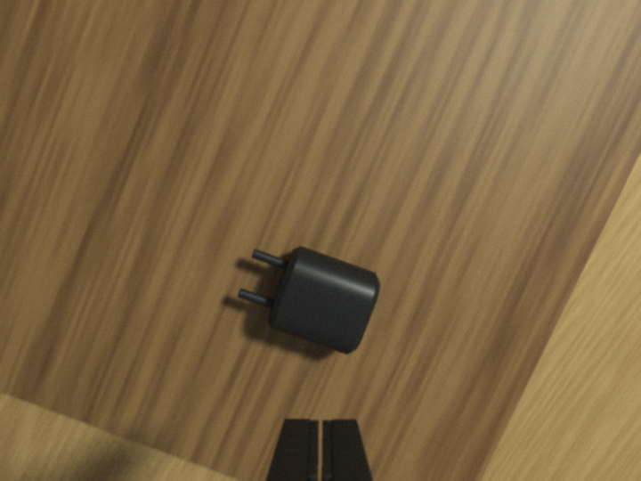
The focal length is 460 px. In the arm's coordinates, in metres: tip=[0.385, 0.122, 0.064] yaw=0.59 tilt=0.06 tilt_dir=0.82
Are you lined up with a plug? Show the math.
Plug: pixel (320, 298)
Spot straight below the gripper: (310, 327)
Offset right in the image ≈ 0.004 m
Offset up in the image ≈ 0.013 m
Image right, in the arm's axes = (cos(yaw), sin(yaw)) = (cos(0.59), sin(0.59)) = (0.831, 0.556)
Image up, in the arm's axes = (-sin(yaw), cos(yaw)) = (-0.556, 0.831)
Move = offset right × image right + offset up × image up = 0.004 × (0.831, 0.556) + 0.013 × (-0.556, 0.831) = (-0.004, 0.013) m
Goal = tip + move = (0.385, 0.122) + (-0.004, 0.013) = (0.381, 0.135) m
Distance to move = √((-0.004)² + 0.013²) = 0.014 m
Lined up (within 0.02 m)? 0.014 < 0.02, so yes
